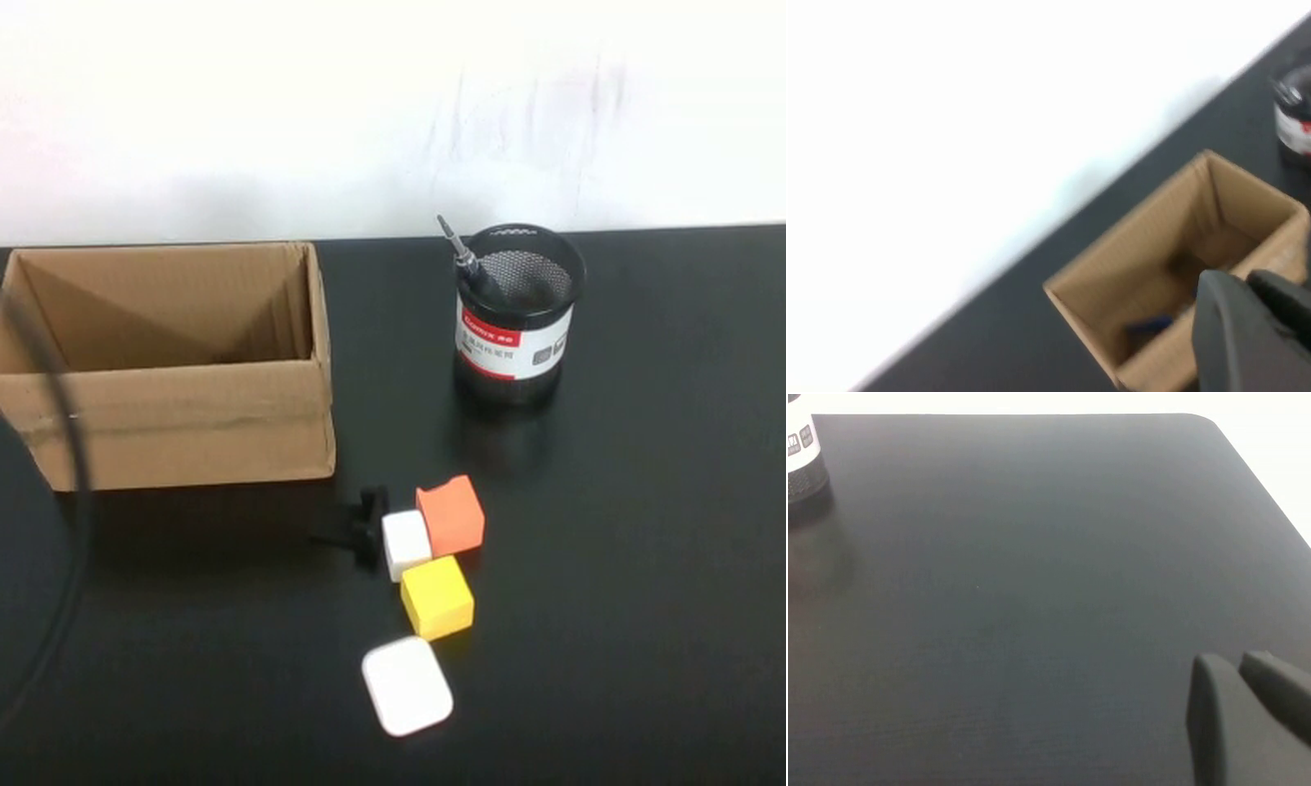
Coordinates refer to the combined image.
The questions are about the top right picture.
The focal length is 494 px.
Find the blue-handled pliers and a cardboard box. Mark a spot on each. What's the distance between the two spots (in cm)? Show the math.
Blue-handled pliers: at (1147, 326), depth ≈ 49.2 cm
Cardboard box: at (1172, 245), depth ≈ 50.0 cm
Gap in the image plane ≈ 8.3 cm
Depth gap = 50.0 - 49.2 = 0.8 cm
Distance = sqrt(gap in the image plane^2 + depth gap^2) = sqrt(8.3^2 + 0.8^2) = 8.3 cm
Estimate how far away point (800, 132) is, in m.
0.419
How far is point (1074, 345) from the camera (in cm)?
54.0
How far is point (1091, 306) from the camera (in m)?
0.489
